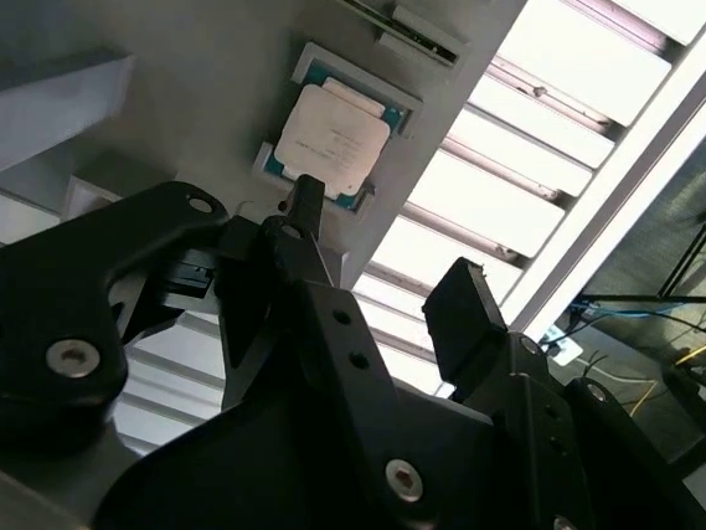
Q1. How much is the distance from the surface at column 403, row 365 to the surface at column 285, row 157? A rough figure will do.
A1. 15 centimeters

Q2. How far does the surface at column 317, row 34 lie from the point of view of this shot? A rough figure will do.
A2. 21 centimeters

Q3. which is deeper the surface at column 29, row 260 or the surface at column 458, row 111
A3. the surface at column 458, row 111

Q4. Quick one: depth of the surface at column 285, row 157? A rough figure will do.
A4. 22 centimeters

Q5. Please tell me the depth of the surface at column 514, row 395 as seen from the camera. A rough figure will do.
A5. 9 centimeters

